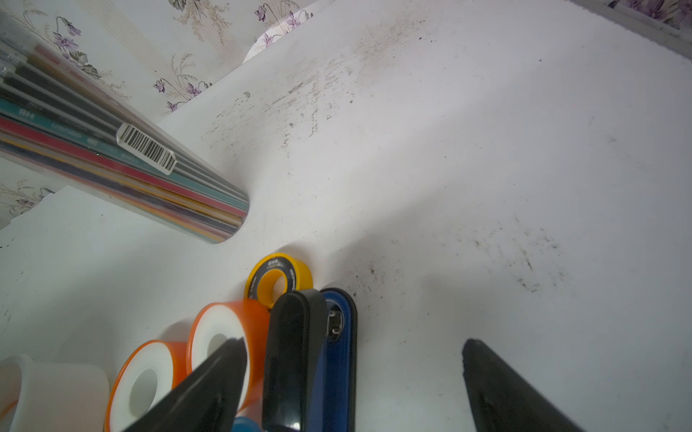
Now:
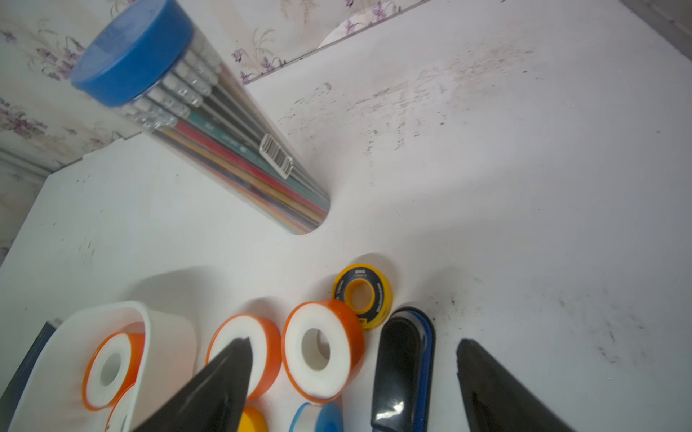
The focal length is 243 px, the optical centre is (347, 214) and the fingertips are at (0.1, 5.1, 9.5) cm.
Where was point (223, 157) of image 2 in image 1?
[65, 152]
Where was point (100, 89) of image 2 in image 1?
out of view
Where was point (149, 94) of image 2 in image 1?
out of view
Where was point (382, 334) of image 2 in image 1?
[271, 317]
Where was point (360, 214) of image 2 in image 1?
[279, 206]
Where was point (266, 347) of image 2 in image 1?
[172, 371]
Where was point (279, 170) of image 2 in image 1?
[156, 165]
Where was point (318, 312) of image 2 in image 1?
[220, 314]
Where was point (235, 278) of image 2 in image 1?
[153, 308]
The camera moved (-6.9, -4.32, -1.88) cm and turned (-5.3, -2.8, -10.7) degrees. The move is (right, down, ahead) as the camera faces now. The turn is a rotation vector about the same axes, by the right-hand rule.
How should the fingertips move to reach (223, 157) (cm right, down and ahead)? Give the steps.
Match in image 1: (65, 152)
Lens distortion: small
Without the rotation = (65, 152) rotated by (5.3, 2.8, 10.7) degrees = (99, 81)
Parallax in x = 99 - 223 = -124 px
Pixels from centre = 99 - 347 = -248 px
Depth = (focal length * move right - pixels from centre * move ahead) / parallax = (243 * (-6.9) - (-248) * (-1.88)) / (-124) = (-1676.7 - 466.24) / (-124) = -2142.94 / (-124) = 17.3 cm
Right of the camera: about -8.9 cm
Down from the camera: about -3.8 cm
Offset = (right, down, depth) - fingertips = (-8.9, -3.8, 17.3) - (0.1, 5.1, 9.5) = (-9.0, -8.9, 7.8) cm
Would closing now pinch that exact spot? no
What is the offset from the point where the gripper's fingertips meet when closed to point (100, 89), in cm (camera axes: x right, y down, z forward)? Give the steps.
Match in image 1: out of view, so can't triangulate
Depth: about 12.0 cm
Right of the camera: about -12.3 cm
Down from the camera: about -5.8 cm
Offset = (right, down, depth) - fingertips = (-12.3, -5.8, 12.0) - (0.1, 5.1, 9.5) = (-12.4, -10.9, 2.5) cm
Would closing now pinch that exact spot? no
